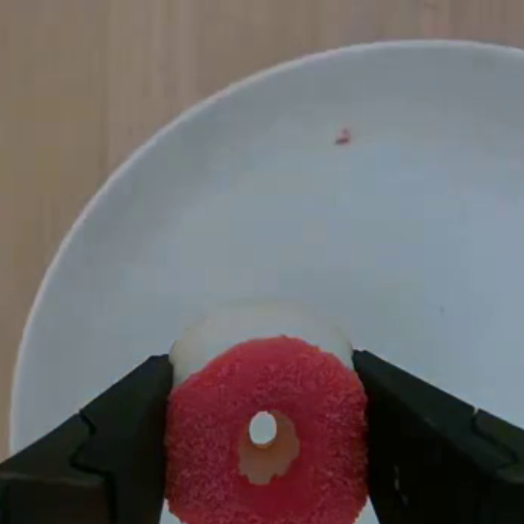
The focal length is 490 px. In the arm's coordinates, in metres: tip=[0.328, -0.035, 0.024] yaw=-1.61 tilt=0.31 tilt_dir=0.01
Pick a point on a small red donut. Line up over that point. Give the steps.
Small red donut: pixel (265, 442)
Spot straight below the gripper: (254, 364)
Offset right in the image ≈ 0.000 m
Offset up in the image ≈ -0.010 m
Image right, in the arm's axes = (cos(yaw), sin(yaw)) = (cos(-1.61), sin(-1.61)) = (-0.039, -0.999)
Image up, in the arm's axes = (-sin(yaw), cos(yaw)) = (0.999, -0.039)
Move = offset right × image right + offset up × image up = 0.000 × (-0.039, -0.999) + (-0.010) × (0.999, -0.039) = (-0.010, 0.000) m
Target = tip + move = (0.328, -0.035) + (-0.010, 0.000) = (0.318, -0.035) m
Length of the move = √((-0.010)² + 0.000²) = 0.010 m
Lined up before moving (within 0.02 m)? 0.010 < 0.02, so yes
